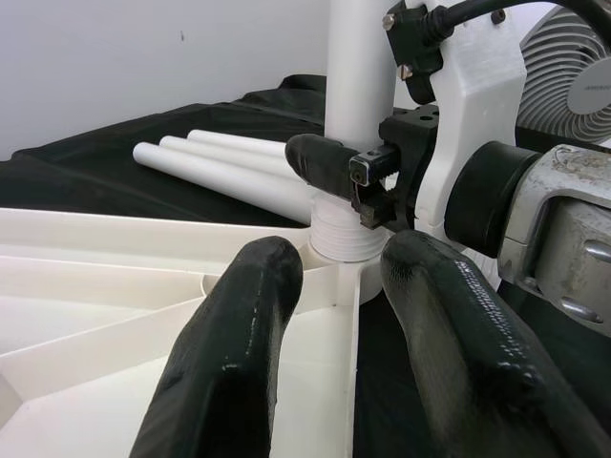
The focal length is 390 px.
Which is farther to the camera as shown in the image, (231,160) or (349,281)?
(231,160)

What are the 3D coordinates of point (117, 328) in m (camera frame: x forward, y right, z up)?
(0.199, -0.099, -0.053)

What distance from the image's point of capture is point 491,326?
60 millimetres

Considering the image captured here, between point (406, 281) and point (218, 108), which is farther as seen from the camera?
point (218, 108)

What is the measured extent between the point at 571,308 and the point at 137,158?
16.40 inches

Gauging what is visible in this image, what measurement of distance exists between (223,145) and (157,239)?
0.587ft

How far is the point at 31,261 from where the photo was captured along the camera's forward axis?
0.775ft

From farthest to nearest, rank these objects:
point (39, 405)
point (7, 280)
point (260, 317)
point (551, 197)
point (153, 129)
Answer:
1. point (153, 129)
2. point (7, 280)
3. point (39, 405)
4. point (551, 197)
5. point (260, 317)

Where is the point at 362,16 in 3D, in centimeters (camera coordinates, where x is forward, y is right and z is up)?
(16.8, 2.3, 9.1)

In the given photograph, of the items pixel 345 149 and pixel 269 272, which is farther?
pixel 345 149

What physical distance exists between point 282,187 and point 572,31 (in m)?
0.376

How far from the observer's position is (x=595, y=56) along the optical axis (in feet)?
1.445

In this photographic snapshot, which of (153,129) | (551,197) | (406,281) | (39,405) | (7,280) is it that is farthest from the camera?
(153,129)

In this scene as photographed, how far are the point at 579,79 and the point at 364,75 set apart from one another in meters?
0.418

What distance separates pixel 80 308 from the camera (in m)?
0.236

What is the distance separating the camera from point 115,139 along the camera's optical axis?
48.0 centimetres

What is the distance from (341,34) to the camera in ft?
0.587

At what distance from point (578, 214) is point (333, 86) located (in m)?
0.119

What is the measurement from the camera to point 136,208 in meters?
0.352

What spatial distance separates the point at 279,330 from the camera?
0.244 ft

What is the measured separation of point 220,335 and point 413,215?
5.01 inches

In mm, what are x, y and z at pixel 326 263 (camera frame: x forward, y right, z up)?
(234, 10, -23)

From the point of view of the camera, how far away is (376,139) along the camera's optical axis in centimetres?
19.5
